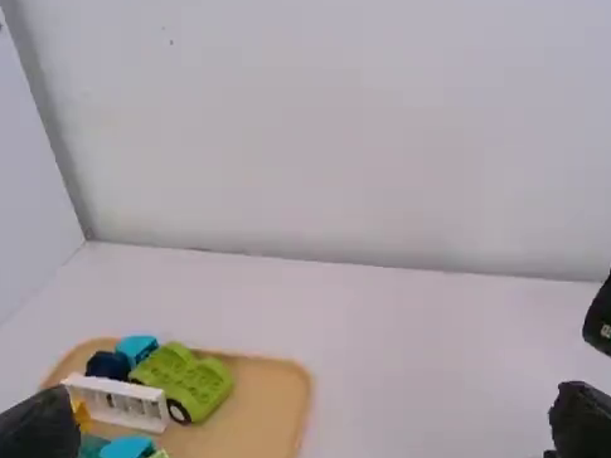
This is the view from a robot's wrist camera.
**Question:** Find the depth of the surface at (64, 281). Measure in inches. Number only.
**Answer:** 25.8

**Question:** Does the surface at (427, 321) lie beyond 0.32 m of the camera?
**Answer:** yes

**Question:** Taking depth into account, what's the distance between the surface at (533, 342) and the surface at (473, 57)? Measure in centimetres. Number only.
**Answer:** 30.4

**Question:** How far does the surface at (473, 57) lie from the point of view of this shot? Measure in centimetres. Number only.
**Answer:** 50.4

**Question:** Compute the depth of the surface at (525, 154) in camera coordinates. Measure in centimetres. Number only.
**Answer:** 54.5

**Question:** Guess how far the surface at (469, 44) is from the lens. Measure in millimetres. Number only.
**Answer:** 499

